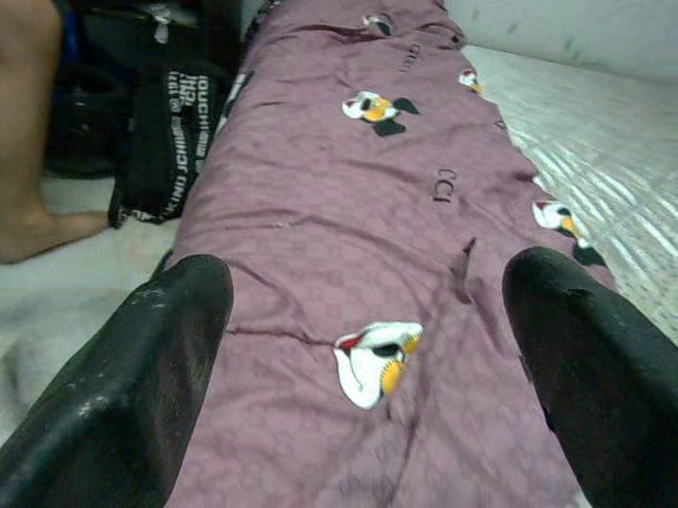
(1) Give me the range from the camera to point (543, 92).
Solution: around 40.9 inches
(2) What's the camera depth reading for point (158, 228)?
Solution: around 39.1 inches
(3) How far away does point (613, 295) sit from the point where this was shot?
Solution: around 2.9 inches
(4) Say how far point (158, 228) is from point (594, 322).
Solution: around 40.9 inches
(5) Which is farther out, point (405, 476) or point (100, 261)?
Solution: point (100, 261)
